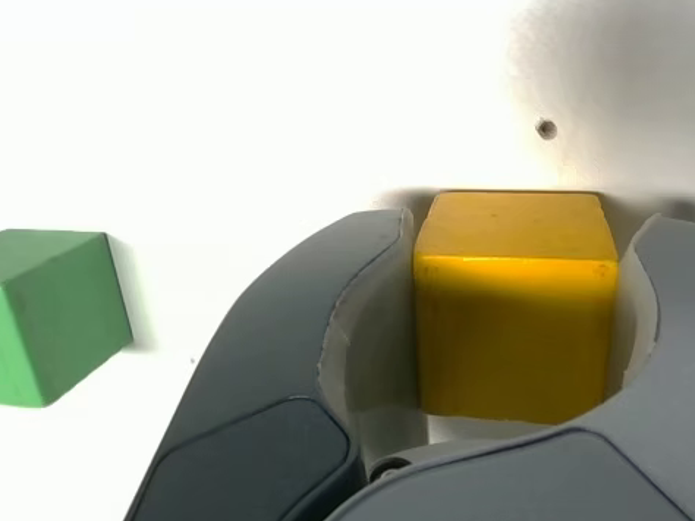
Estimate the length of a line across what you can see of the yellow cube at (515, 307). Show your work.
Real size ~ 5.5 cm
Endpoints: (515, 192), (515, 419)
Size in pixels = 419 - 192 = 227 px
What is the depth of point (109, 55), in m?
0.158
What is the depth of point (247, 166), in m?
0.163
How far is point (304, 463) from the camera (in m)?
0.067
